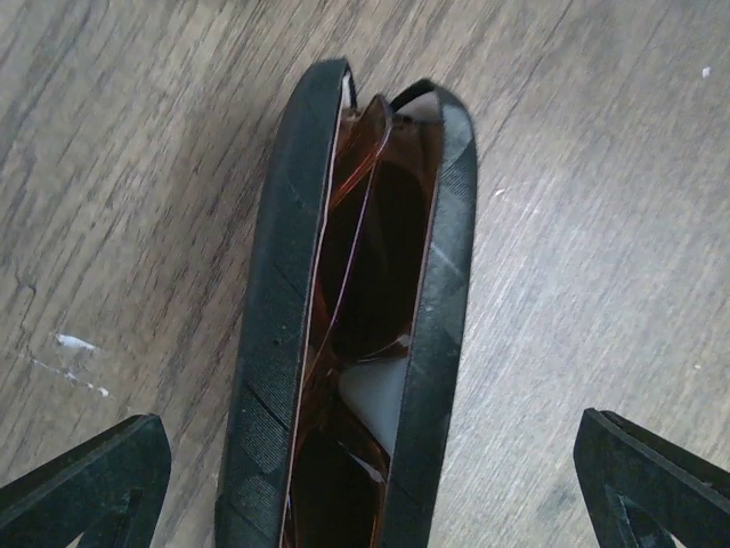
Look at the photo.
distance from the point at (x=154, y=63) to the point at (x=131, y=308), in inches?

2.9 in

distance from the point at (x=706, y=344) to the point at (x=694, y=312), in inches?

0.5 in

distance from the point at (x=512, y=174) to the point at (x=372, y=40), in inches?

2.5 in

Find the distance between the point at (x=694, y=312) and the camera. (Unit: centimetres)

16.4 cm

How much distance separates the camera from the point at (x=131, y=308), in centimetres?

13.9 cm

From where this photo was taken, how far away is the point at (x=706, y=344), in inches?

6.5 in

